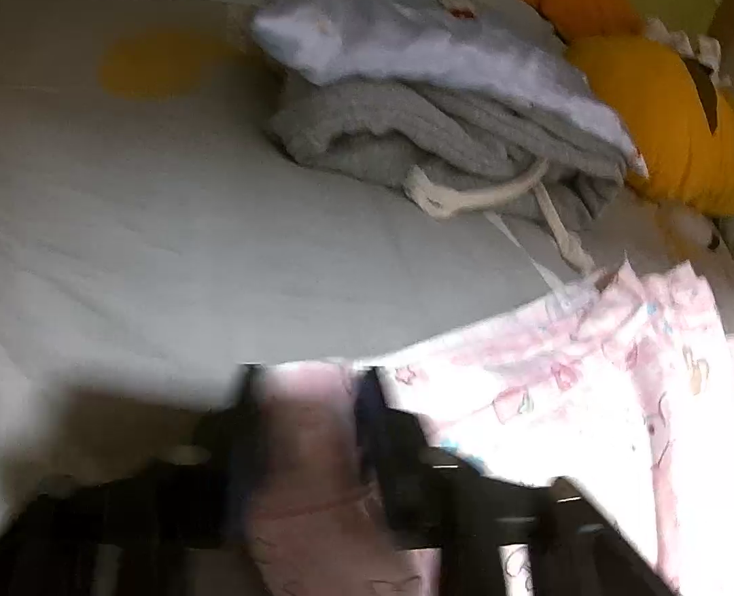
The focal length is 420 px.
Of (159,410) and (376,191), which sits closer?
(159,410)

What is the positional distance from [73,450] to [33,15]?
40.0 cm

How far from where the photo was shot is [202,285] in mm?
141

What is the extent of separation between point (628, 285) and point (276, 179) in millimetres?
221

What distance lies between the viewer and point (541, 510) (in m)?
0.07

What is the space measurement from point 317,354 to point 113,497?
0.288 ft

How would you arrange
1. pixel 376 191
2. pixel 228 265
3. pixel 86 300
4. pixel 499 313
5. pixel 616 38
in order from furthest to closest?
pixel 616 38
pixel 376 191
pixel 499 313
pixel 228 265
pixel 86 300

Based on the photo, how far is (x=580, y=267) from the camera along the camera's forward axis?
27.5cm

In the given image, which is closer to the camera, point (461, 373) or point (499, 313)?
point (461, 373)

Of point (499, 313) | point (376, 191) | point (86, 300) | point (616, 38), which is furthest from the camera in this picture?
point (616, 38)

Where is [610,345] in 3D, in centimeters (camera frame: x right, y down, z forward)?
(14.4, 3.0, 21.3)

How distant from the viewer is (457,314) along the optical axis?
188 millimetres

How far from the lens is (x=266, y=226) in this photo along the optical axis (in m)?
0.17

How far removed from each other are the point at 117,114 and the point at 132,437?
0.17 metres

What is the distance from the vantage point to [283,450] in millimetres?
100

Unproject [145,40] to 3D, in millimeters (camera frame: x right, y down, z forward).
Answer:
(-167, -200, 244)

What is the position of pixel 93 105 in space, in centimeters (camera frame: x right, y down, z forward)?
(-14.9, -10.7, 17.6)

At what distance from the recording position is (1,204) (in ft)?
0.39

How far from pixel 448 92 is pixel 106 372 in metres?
0.21

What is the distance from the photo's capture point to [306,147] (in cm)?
20.4

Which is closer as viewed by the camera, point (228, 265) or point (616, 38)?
point (228, 265)

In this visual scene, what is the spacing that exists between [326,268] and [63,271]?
0.341 ft

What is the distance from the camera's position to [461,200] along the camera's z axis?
0.24 meters
